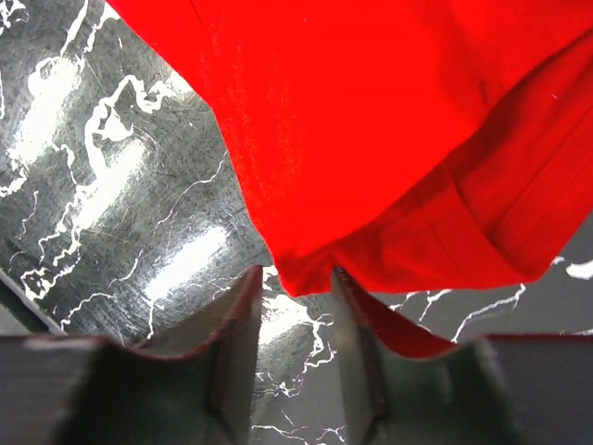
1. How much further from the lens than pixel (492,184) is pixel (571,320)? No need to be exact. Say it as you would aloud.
twenty-one millimetres
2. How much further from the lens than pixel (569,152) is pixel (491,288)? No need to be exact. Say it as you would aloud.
thirty-eight millimetres
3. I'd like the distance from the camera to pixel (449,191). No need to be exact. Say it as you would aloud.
one hundred thirty-nine millimetres
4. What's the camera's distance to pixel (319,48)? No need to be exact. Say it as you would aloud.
one hundred twenty-four millimetres
